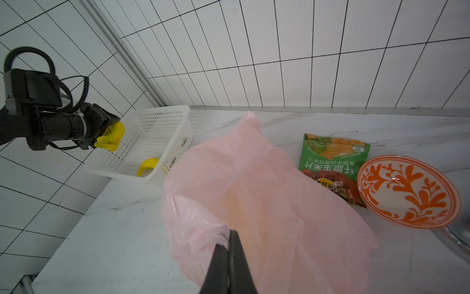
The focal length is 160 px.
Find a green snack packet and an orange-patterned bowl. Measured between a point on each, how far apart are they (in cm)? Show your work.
Green snack packet: at (333, 163), depth: about 34.5 cm
Orange-patterned bowl: at (409, 190), depth: about 28.1 cm
Difference in the image plane: about 9.8 cm
Depth difference = 34.5 - 28.1 = 6.4 cm
Distance = sqrt(difference in the image plane^2 + depth difference^2) = sqrt(9.8^2 + 6.4^2) = 11.7 cm
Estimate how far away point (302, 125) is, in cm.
46.5
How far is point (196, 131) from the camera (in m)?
0.620
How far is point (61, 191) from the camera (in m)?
0.557
